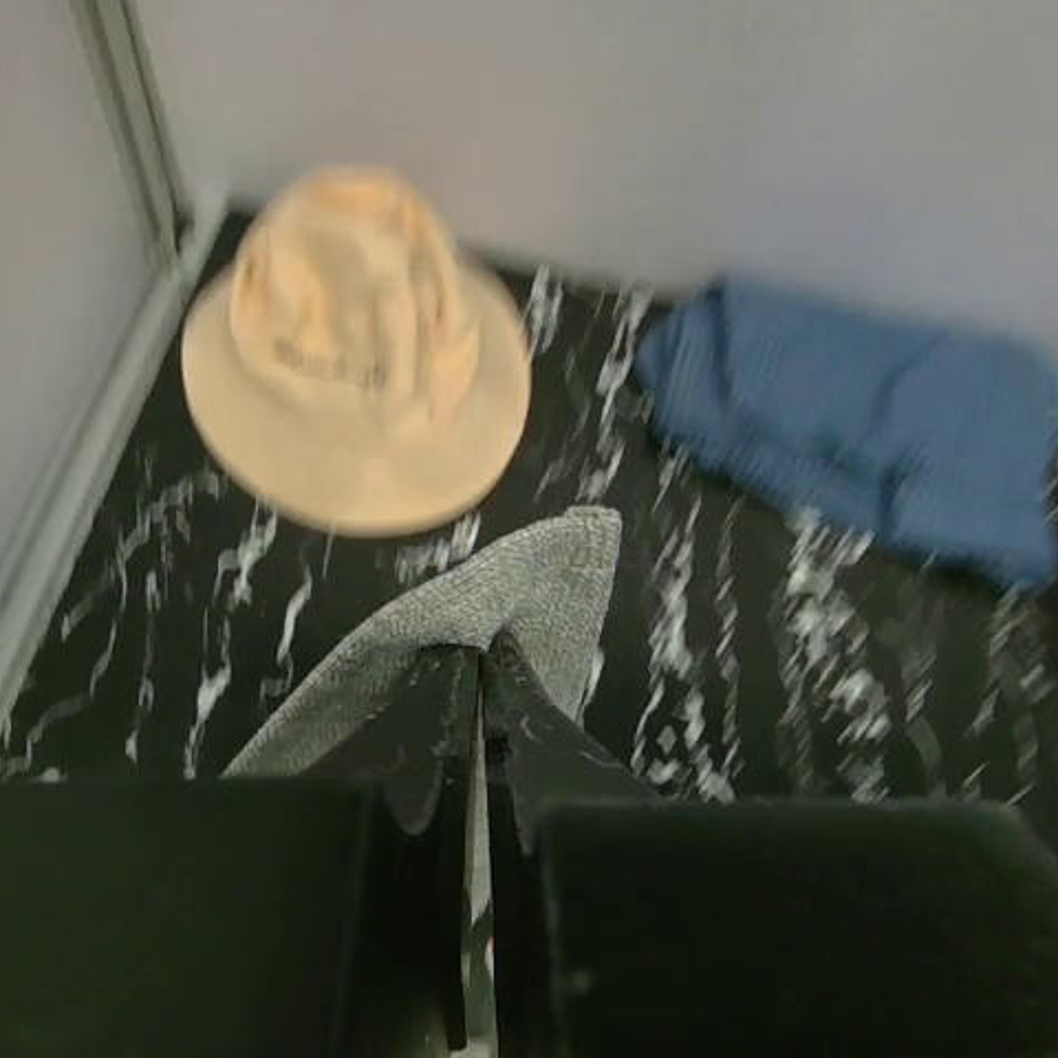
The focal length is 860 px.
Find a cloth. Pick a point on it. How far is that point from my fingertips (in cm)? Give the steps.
Where the fingertips would meet: at (488, 648), depth ≈ 14.9 cm
Cloth: at (900, 428), depth ≈ 62.9 cm
Forward = object depth - fingertip depth = 62.9 - 14.9 = 48.0 cm
Right of the fingertips ≈ 29.7 cm
Down from the fingertips ≈ -9.9 cm
Distance = √(forward² + right² + down²) = √(48.0² + 29.7² + (-9.9)²) = 57.3 cm
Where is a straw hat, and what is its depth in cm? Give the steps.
Pixel: (355, 362)
Opposite edges: (240, 250), (483, 493)
Size in pixels = √((483 - 240)² + (493 - 250)²) = 344 px
Actual size ≈ 23.0 cm
Distance from the camera = focal length × actual size / size in pixels = 860 × 23.0 / 344 = 57.5 cm
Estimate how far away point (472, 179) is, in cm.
64.5
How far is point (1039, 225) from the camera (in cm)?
59.9
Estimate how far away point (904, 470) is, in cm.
62.3
